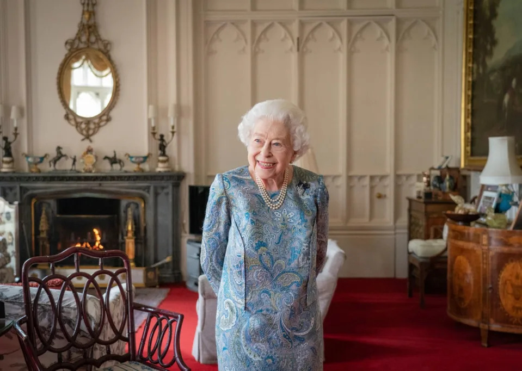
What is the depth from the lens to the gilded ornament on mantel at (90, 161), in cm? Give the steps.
Edges: (89, 145), (89, 172)
Physical span parallel to the image plane: about 31.7 cm
Span in pixels = 172 - 145 = 27 px
Focal length: about 570 px
Distance = focal length * physical span / span in pixels = 570 * 31.7 / 27 = 669.2 cm
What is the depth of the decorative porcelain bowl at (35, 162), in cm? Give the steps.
Edges: (23, 154), (48, 155)
Physical span parallel to the image plane: about 29.4 cm
Span in pixels = sqrt((48 - 23)^2 + (155 - 154)^2) = 25 px
Distance = focal length * physical span / span in pixels = 570 * 29.4 / 25 = 670.3 cm
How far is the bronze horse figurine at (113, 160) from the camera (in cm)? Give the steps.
Edges: (103, 157), (122, 169)
Physical span parallel to the image plane: about 26.8 cm
Span in pixels = sqrt((122 - 103)^2 + (169 - 157)^2) = 22 px
Distance = focal length * physical span / span in pixels = 570 * 26.8 / 22 = 694.4 cm
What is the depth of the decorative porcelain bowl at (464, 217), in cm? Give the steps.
Edges: (444, 214), (480, 216)
Physical span parallel to the image plane: about 29.3 cm
Span in pixels = sqrt((480 - 444)^2 + (216 - 214)^2) = 36 px
Distance = focal length * physical span / span in pixels = 570 * 29.3 / 36 = 463.9 cm
